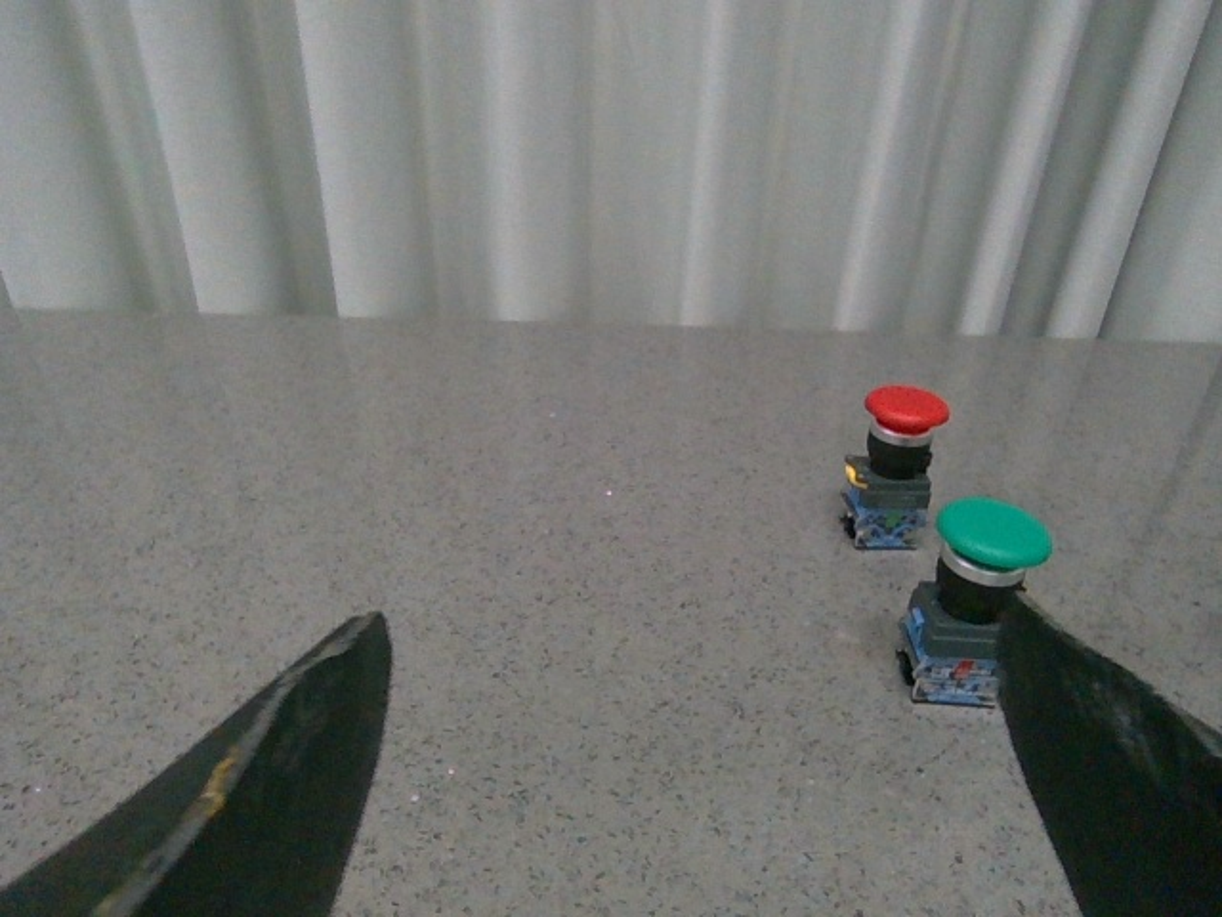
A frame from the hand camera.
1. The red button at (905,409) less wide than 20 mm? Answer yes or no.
no
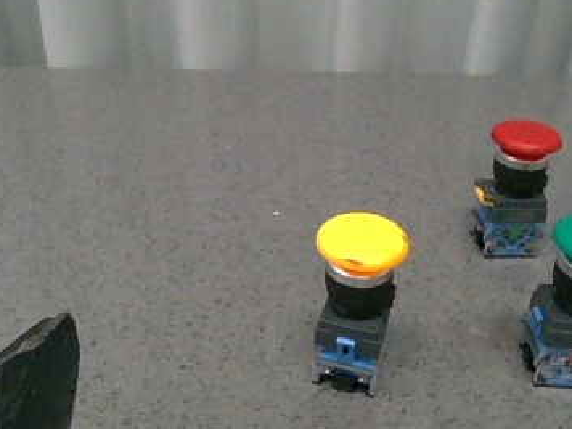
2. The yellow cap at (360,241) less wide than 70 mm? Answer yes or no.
yes
